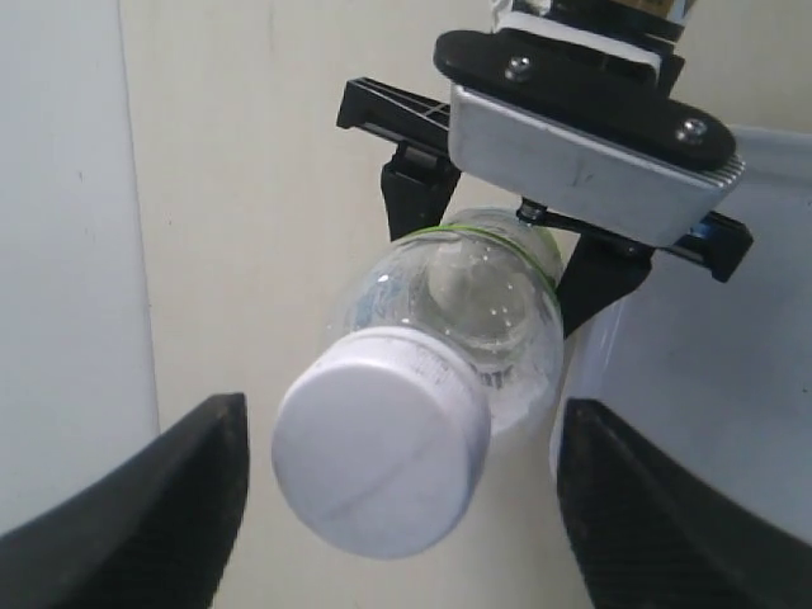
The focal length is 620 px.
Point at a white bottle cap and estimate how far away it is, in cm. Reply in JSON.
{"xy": [382, 434], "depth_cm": 9.7}
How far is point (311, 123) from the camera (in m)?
0.404
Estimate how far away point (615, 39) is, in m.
0.178
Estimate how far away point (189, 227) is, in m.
0.454
